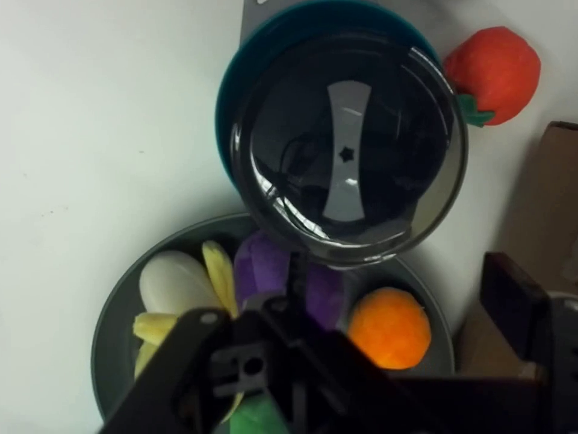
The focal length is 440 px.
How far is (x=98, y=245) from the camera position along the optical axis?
31.8 cm

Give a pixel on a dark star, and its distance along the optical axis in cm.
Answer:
[347,154], 20.3 cm

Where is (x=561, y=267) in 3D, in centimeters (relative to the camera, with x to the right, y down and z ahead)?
(13.8, 2.5, 21.7)

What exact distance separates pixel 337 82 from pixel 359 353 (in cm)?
13.6

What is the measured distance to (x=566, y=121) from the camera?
275mm

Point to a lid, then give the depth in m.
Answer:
(347, 187), 0.207 m

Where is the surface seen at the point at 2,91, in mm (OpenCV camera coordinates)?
(-180, -79, 289)

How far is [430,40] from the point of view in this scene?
266 millimetres

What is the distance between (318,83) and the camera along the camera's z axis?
19.7cm

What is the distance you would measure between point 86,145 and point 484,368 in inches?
11.42

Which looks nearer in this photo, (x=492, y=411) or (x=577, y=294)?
(x=492, y=411)

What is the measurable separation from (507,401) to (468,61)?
19.5 cm

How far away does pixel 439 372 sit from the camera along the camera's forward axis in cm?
29.7

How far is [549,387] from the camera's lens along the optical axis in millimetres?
81

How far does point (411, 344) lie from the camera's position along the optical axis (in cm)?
27.1

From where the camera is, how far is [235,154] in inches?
8.32

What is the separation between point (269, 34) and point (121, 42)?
12.6 cm

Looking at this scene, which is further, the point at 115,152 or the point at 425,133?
the point at 115,152

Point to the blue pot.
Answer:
(236, 87)

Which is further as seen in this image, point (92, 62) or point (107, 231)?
point (107, 231)

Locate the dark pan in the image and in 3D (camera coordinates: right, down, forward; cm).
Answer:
(114, 328), at (-11.5, 7.4, 29.9)
